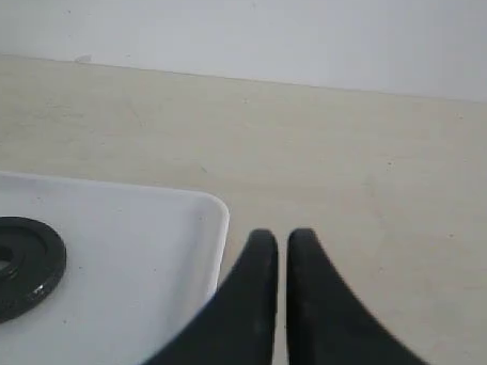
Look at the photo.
To slide the white tray @ 144,244 away from the centre of the photo, which side of it should I push, right or left? Right
Which side of the image centre is crowded by the white tray @ 144,244, left or right? Left
